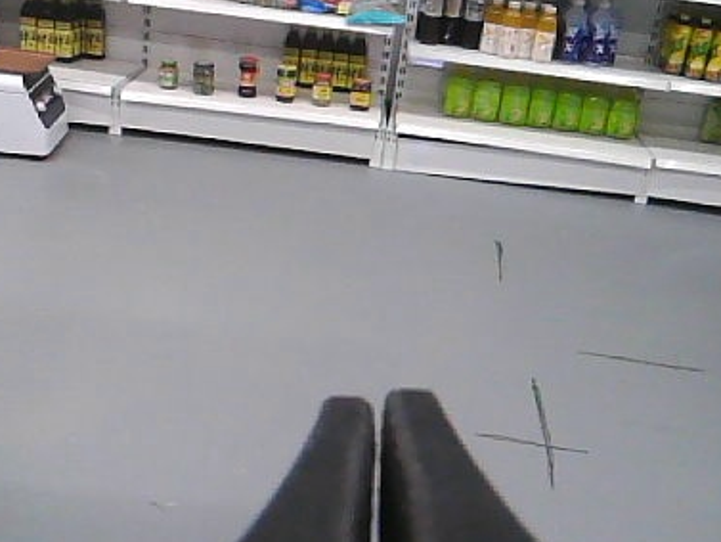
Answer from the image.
- How far off is point (339, 307) from whoever took this picture?
a: 1.3 m b: 2.2 m c: 3.9 m
- b
- Camera-to-point (410, 188) range?
a: 6.6 m b: 3.1 m
- b
- What is the depth value of point (37, 200)?
a: 5.4 m b: 2.6 m c: 11.2 m d: 1.3 m
- b
- Is it the case that point (190, 316) is closer to the camera than point (224, 142)?
a: Yes b: No
- a
- How far from point (190, 316) is point (410, 188)?
a: 2.1 m b: 7.1 m c: 3.9 m d: 1.2 m
- d
- 1 m: is point (394, 339) farther than that from the camera?
a: Yes b: No
- a
